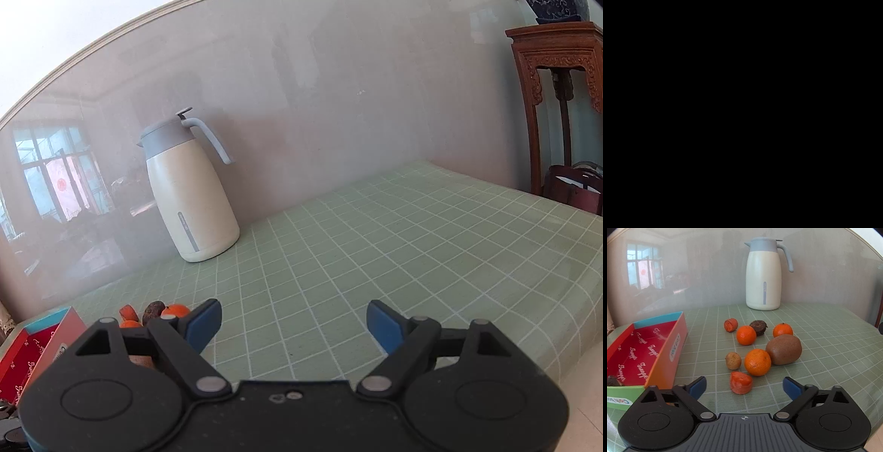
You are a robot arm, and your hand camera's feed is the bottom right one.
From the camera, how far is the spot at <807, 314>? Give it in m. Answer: 0.400 m
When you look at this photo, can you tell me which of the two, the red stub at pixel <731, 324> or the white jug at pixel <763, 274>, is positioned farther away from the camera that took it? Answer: the white jug
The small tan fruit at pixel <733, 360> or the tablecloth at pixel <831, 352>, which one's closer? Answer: the small tan fruit
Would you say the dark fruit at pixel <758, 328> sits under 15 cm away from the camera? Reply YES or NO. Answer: NO
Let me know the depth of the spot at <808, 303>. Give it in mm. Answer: 515 mm
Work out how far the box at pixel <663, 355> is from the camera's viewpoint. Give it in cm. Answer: 14.8 cm
